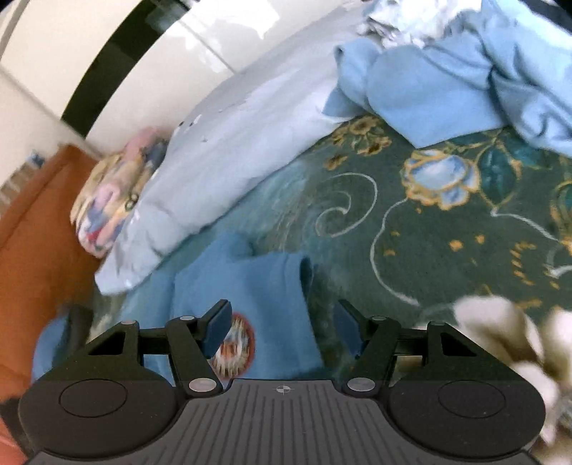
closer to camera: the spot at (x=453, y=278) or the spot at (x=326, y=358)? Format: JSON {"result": "spot at (x=453, y=278)"}
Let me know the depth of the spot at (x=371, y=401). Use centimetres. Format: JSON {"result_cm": 5.0}
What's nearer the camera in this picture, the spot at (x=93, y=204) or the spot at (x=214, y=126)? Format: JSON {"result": "spot at (x=214, y=126)"}
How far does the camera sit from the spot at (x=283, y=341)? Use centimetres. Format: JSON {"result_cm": 18.0}
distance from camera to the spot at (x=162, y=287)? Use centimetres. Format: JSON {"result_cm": 32.0}
